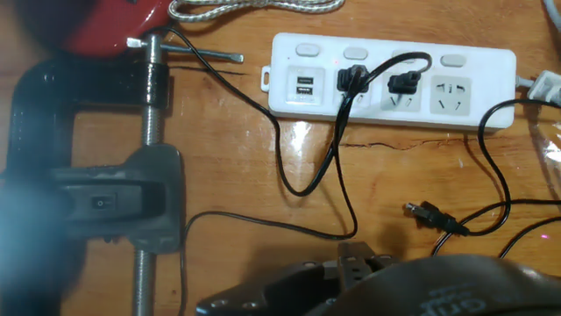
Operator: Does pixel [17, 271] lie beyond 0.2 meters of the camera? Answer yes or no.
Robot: Yes.
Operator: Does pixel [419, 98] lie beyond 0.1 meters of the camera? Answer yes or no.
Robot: Yes.
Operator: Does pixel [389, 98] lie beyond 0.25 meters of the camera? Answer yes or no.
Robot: Yes.
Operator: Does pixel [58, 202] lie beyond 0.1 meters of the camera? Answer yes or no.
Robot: Yes.
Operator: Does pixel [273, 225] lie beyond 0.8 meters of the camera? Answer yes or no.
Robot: No.
